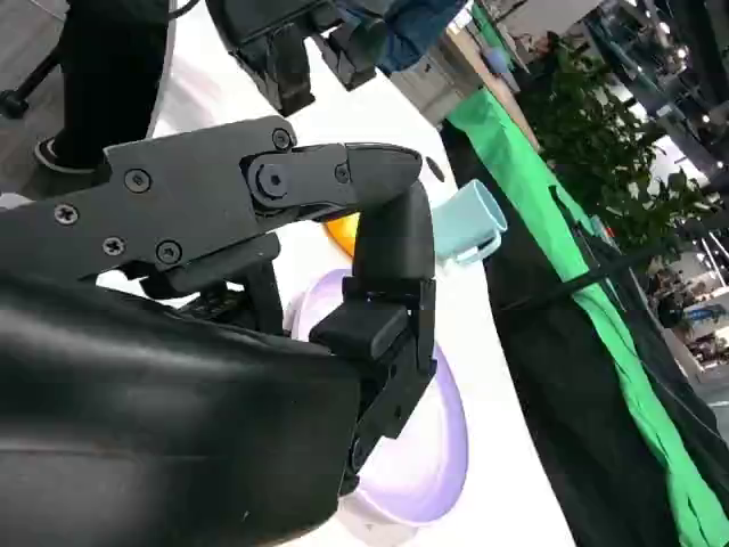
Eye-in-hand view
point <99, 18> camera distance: 61 cm.
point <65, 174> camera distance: 87 cm.
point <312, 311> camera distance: 30 cm.
